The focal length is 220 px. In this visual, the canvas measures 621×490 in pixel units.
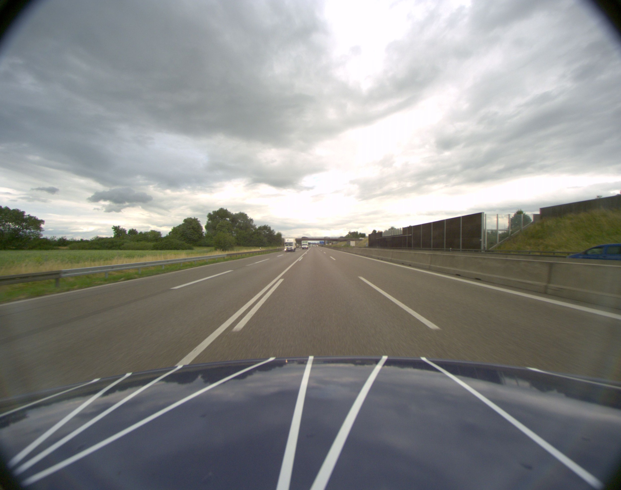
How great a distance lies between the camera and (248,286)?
9.12 m

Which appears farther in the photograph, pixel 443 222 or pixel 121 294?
pixel 443 222

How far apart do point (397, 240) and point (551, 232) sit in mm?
40602

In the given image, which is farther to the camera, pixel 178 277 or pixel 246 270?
pixel 246 270

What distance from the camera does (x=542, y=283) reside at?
20.2ft

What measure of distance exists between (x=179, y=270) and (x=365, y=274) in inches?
487

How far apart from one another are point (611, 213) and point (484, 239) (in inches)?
506

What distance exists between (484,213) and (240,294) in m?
41.8

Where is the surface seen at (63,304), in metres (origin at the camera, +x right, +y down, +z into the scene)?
(-7.68, 1.77, 6.74)

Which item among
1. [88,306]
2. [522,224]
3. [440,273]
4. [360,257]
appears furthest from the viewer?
[522,224]

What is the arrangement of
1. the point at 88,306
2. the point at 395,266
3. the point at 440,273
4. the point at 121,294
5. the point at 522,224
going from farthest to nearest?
the point at 522,224 > the point at 395,266 > the point at 440,273 > the point at 121,294 > the point at 88,306

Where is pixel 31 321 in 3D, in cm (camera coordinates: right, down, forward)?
(-669, 178, 522)

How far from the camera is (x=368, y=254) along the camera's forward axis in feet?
84.6

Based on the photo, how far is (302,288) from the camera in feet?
27.3

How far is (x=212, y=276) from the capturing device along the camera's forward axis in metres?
12.2

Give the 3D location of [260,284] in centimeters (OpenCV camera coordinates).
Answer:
(-220, 161, 941)

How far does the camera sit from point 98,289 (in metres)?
9.13

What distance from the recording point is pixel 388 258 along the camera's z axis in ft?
61.7

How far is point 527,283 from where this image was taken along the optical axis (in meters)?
6.56

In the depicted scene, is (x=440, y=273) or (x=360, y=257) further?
(x=360, y=257)

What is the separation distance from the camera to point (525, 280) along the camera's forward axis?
6.64m

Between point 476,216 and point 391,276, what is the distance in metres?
36.0

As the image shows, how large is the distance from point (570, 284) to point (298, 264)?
49.1 feet
